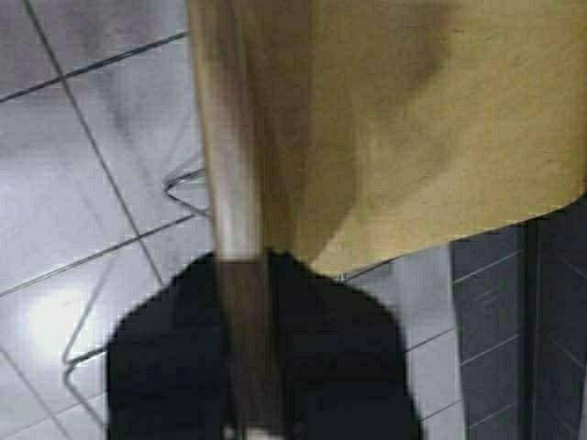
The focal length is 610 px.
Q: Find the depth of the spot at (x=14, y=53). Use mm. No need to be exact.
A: Roughly 779 mm.
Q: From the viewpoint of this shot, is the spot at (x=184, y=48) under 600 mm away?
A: No.
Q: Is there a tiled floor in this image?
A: Yes.
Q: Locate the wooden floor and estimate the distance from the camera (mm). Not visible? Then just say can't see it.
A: can't see it
